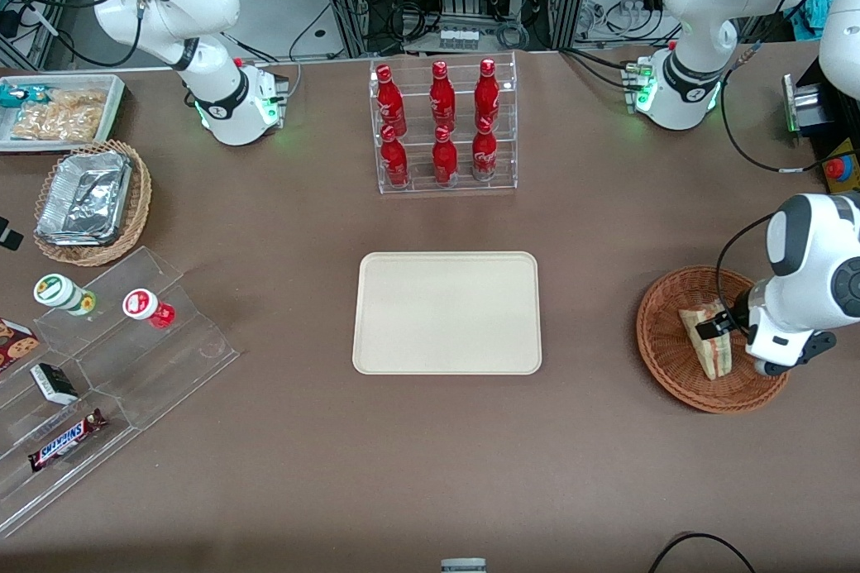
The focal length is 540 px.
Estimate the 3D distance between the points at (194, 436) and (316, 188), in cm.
57.9
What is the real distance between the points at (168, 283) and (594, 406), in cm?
92.1
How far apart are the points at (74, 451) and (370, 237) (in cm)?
69.9
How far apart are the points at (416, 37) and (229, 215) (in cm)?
138.3
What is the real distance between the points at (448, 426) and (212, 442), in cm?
45.3
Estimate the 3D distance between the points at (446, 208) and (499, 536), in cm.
66.7
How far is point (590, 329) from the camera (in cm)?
109.6
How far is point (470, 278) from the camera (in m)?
1.145
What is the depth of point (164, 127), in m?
1.341
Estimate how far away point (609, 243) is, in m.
1.166
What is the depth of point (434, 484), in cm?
99.7
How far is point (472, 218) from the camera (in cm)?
120.6
